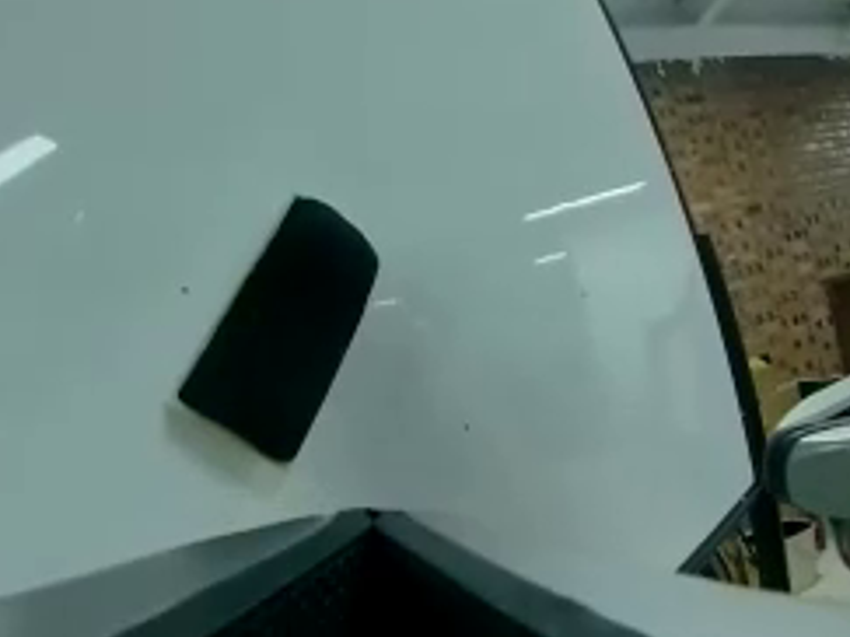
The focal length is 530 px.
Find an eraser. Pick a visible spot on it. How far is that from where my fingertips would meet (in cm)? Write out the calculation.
Where the fingertips would meet: pixel (411, 504), depth: about 11.0 cm
Eraser: pixel (281, 330), depth: about 24.5 cm
Forward = object depth - fingertip depth = 24.5 - 11.0 = 13.5 cm
Right of the fingertips: about -5.2 cm
Down from the fingertips: about -2.1 cm
Total distance = sqrt(forward^2 + right^2 + down^2) = sqrt(13.5^2 + (-5.2)^2 + (-2.1)^2) = 14.6 cm
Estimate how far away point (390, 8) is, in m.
0.383
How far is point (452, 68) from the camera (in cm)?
40.5
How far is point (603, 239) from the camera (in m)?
0.463
